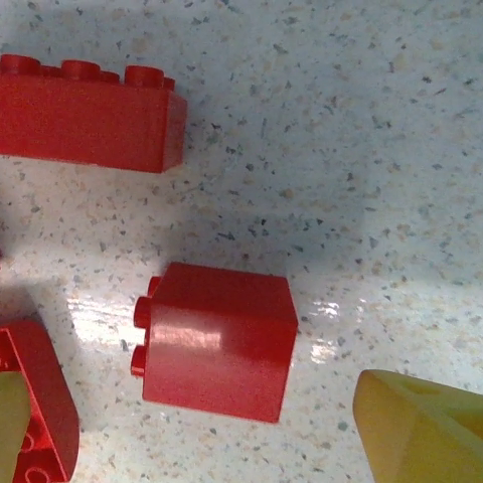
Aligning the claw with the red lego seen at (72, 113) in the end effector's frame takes 2.8 cm left and 5.9 cm up.
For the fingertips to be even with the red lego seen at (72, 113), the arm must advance 2.8 cm.
